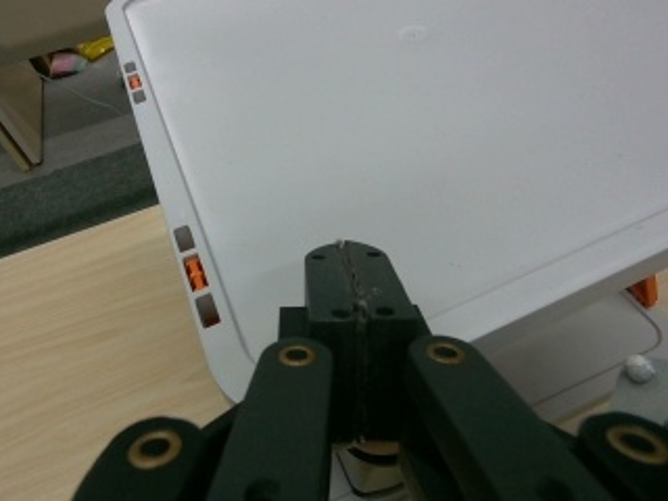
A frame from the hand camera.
what depth is the surface at (604,378) at
A. 10.3 inches
B. 4.5 inches
C. 6.8 inches
A
What's the camera depth reading for the surface at (82,38)?
A. 50.9 inches
B. 80.6 inches
A
Q: distance between the surface at (88,130) and the surface at (362,372)?
A. 35.4 inches
B. 50.4 inches
C. 71.8 inches
C
Please compare the surface at (466,195) and the surface at (289,30) and say which is nearer to the camera.
A. the surface at (289,30)
B. the surface at (466,195)
B
Depth reading at the surface at (57,420)?
A. 10.8 inches
B. 5.7 inches
C. 39.0 inches
D. 20.5 inches
A
checking depth order, the surface at (88,130) or the surface at (362,372) nearer the camera?
A. the surface at (88,130)
B. the surface at (362,372)
B
